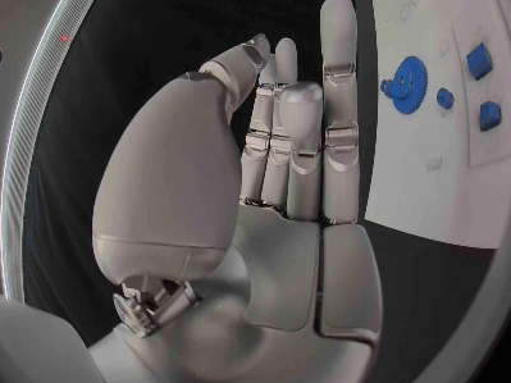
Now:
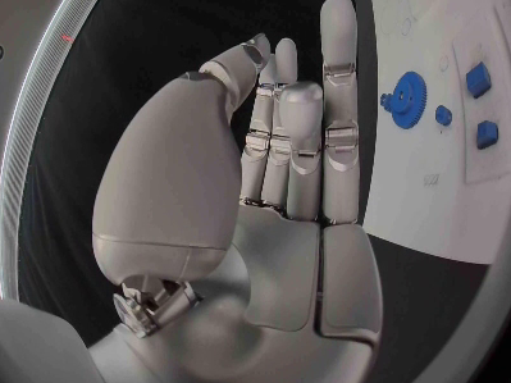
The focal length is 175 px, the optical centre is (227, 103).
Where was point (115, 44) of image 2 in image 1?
[114, 42]
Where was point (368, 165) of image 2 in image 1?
[369, 155]
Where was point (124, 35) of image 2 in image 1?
[123, 32]
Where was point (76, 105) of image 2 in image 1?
[76, 105]
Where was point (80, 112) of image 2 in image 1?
[80, 111]
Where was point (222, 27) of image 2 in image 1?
[220, 21]
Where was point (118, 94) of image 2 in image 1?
[118, 91]
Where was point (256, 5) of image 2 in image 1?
out of view
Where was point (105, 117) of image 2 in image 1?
[105, 115]
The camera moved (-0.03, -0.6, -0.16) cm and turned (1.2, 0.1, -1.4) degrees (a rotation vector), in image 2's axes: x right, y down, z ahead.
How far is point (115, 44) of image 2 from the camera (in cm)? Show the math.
Same point in image 1: (114, 42)
Lens distortion: too large to triangulate
Depth ≈ 86.0 cm
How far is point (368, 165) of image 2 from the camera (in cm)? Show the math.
Same point in image 1: (369, 155)
Lens distortion: too large to triangulate
Depth ≈ 23.7 cm
